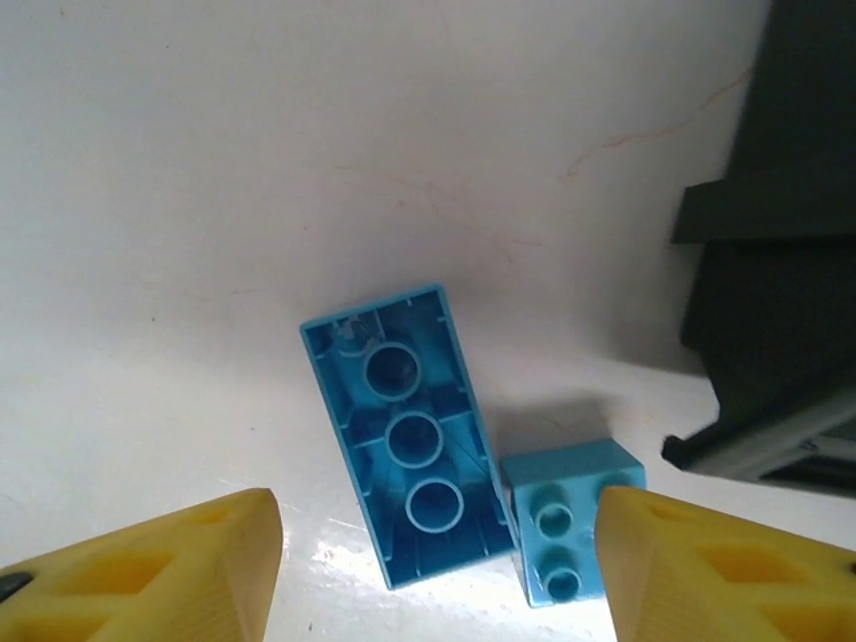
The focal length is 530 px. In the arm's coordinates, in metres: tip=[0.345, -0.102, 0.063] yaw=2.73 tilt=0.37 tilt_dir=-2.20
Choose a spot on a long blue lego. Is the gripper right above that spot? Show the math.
Long blue lego: pixel (408, 488)
Spot straight below the gripper: (428, 471)
Gap right in the image ~ -0.005 m
Gap up in the image ~ -0.004 m
Image right, in the arm's axes = (cos(yaw), sin(yaw)) = (cos(2.73), sin(2.73)) = (-0.916, 0.400)
Image up, in the arm's axes = (-sin(yaw), cos(yaw)) = (-0.400, -0.916)
Move = gap right * image right + gap up * image up = -0.005 * (-0.916, 0.400) + (-0.004) * (-0.400, -0.916) = (0.006, 0.002) m
New position = tip + move = (0.345, -0.102) + (0.006, 0.002) = (0.351, -0.100) m
Length of the move = sqrt(0.006**2 + 0.002**2) = 0.006 m
Lined up (within 0.02 m)? 0.006 < 0.02, so yes
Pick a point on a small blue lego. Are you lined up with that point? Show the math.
Small blue lego: pixel (569, 538)
Spot straight below the gripper: (428, 471)
Gap right in the image ~ 0.032 m
Gap up in the image ~ -0.019 m
Image right, in the arm's axes = (cos(yaw), sin(yaw)) = (cos(2.73), sin(2.73)) = (-0.916, 0.400)
Image up, in the arm's axes = (-sin(yaw), cos(yaw)) = (-0.400, -0.916)
Move = gap right * image right + gap up * image up = 0.032 * (-0.916, 0.400) + (-0.019) * (-0.400, -0.916) = (-0.022, 0.030) m
New position = tip + move = (0.345, -0.102) + (-0.022, 0.030) = (0.323, -0.072) m
Length of the move = sqrt((-0.022)**2 + 0.030**2) = 0.037 m
Lined up (within 0.02 m)? 0.037 >= 0.02, so no
